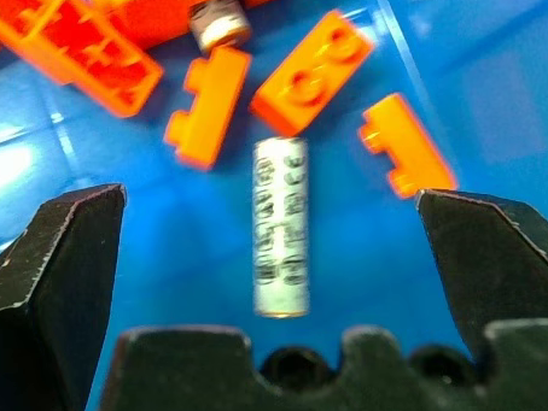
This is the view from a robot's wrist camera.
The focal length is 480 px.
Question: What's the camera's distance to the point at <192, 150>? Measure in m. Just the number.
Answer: 0.122

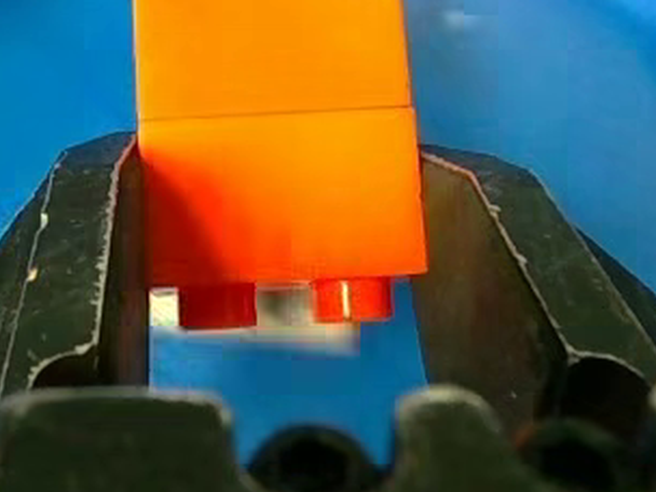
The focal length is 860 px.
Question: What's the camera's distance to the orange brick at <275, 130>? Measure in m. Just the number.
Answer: 0.093

